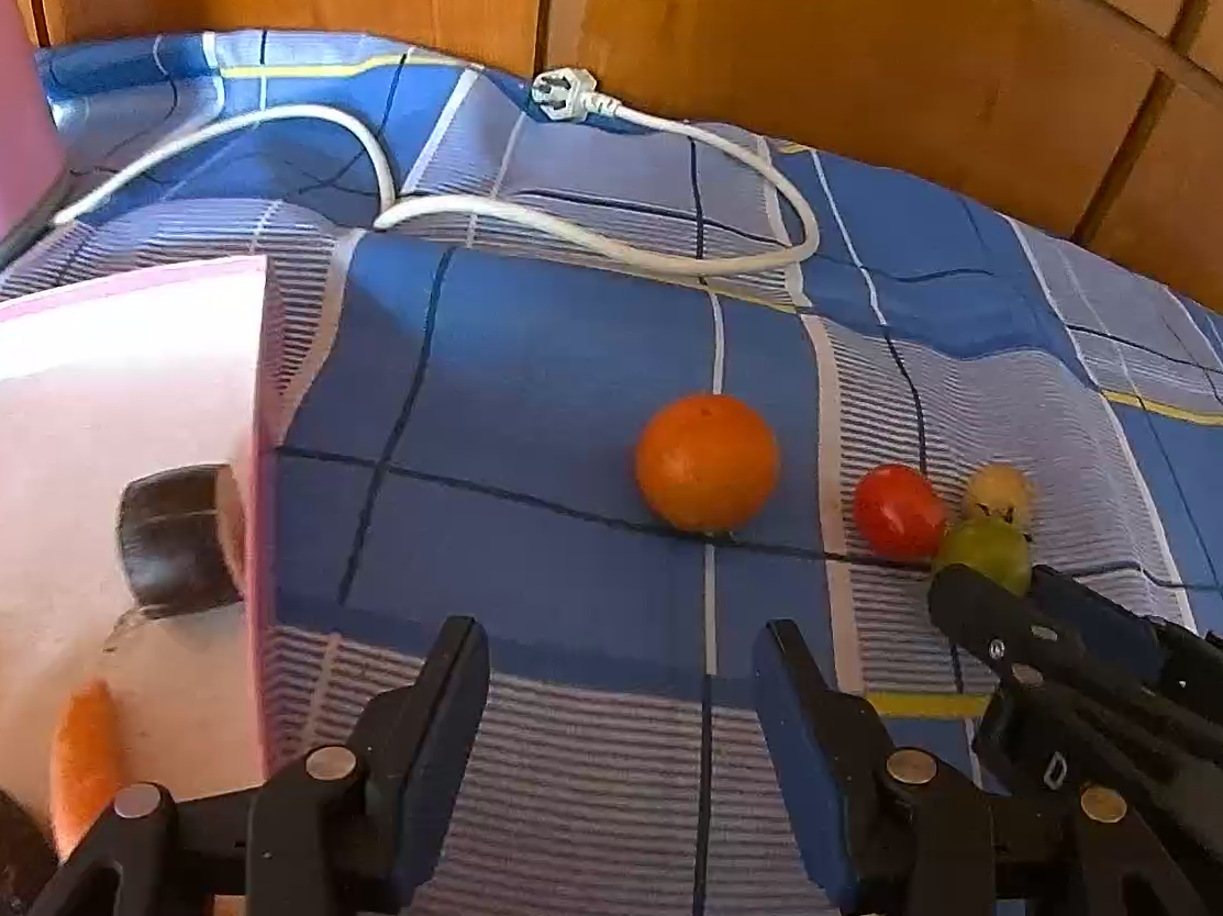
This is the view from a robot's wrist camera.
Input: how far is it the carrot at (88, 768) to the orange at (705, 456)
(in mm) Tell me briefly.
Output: They're about 167 mm apart.
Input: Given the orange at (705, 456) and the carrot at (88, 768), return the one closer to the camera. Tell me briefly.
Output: The carrot is nearer.
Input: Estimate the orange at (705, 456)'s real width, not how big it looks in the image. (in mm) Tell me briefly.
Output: Somewhere near 38 mm.
